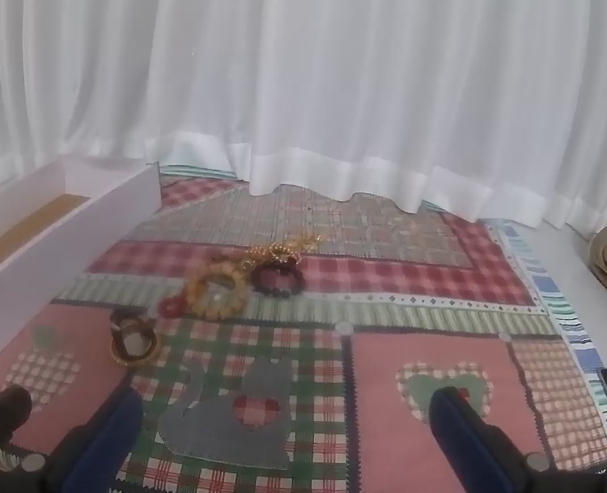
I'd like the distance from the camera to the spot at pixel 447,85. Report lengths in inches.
23.6 inches, roughly.
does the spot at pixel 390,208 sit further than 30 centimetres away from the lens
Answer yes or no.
yes
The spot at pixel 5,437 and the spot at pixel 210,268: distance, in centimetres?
Straight line: 39.3 centimetres.
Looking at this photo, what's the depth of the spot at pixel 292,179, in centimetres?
That's 77.7 centimetres.
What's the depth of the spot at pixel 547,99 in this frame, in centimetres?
Depth: 61.6 centimetres.
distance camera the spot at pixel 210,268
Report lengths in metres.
Depth: 0.471 metres.
